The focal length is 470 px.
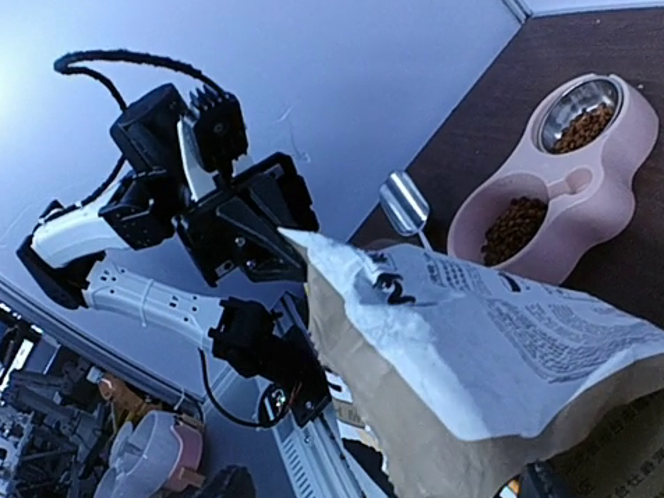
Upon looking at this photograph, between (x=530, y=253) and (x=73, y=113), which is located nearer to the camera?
(x=530, y=253)

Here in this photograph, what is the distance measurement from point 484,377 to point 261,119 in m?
0.706

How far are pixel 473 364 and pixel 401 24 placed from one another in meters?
0.788

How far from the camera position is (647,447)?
0.465 ft

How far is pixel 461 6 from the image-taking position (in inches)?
31.51

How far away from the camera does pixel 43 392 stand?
3.997 ft

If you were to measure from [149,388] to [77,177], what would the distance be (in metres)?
0.408

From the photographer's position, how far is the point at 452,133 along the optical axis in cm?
74.7

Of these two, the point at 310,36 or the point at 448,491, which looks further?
the point at 310,36

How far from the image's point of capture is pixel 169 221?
0.416 meters

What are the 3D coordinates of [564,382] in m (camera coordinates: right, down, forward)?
(0.068, 0.040, 0.124)

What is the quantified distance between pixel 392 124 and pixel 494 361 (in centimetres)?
74.7

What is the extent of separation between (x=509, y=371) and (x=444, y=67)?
810mm

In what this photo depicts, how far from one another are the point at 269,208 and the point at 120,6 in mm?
563

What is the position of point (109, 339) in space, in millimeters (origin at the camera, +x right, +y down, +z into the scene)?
(-409, 166, 796)

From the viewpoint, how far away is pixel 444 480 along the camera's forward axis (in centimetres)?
10.1

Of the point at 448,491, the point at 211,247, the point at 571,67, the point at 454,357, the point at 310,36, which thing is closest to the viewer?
the point at 448,491

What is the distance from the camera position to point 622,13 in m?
0.559

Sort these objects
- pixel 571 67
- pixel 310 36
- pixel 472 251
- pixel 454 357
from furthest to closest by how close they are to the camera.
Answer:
1. pixel 310 36
2. pixel 571 67
3. pixel 472 251
4. pixel 454 357

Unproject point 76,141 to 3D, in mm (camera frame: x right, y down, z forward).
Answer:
(-417, -169, 680)

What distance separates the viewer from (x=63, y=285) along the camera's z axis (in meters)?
0.555

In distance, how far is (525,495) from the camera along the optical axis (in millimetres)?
83

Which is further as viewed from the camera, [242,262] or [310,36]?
[310,36]
